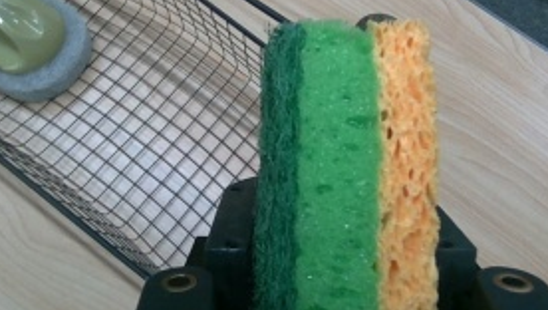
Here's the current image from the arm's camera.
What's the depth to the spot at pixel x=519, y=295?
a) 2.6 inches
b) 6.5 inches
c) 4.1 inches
a)
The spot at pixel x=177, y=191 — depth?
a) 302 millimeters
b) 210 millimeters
a)
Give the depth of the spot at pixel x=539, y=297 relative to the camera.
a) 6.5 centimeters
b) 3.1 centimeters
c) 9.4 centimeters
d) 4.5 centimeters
a)
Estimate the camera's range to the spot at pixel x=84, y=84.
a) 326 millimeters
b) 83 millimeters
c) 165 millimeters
a)
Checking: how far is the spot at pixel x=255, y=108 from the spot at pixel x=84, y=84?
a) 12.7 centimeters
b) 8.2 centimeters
a)
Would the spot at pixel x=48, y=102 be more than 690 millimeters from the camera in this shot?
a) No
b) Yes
a)
